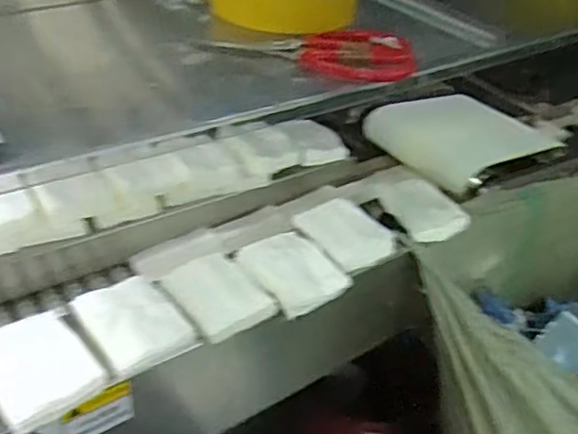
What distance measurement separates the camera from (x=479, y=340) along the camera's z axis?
2.365ft

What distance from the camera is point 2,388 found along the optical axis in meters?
0.486

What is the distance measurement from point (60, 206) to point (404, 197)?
39.1cm

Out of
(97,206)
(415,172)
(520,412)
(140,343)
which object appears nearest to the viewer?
(140,343)

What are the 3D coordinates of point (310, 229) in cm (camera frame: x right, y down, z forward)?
(2.4, 1.4, 68.5)

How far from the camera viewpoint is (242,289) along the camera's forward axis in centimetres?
57.9

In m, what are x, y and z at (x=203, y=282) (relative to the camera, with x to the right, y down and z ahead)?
(-0.082, 0.063, 0.583)

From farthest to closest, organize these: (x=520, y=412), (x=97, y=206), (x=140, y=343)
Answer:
1. (x=520, y=412)
2. (x=97, y=206)
3. (x=140, y=343)

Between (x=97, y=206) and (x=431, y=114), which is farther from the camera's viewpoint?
(x=431, y=114)

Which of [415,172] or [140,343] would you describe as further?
[415,172]

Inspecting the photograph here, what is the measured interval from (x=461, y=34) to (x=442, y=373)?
427 millimetres

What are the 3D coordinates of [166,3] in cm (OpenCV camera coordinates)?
(-13.1, -22.8, 65.3)

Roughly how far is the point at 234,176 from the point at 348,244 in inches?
6.77

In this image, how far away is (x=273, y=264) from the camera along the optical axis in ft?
2.016

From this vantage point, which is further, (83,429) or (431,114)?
(431,114)

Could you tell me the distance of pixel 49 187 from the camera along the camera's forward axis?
649 millimetres

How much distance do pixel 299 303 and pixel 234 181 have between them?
0.213m

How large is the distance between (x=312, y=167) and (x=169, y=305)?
1.130ft

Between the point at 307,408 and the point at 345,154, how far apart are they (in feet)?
2.168

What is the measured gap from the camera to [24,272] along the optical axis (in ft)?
2.304

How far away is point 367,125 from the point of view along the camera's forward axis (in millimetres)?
928

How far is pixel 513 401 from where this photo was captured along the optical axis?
738 mm

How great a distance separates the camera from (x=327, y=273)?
23.99 inches
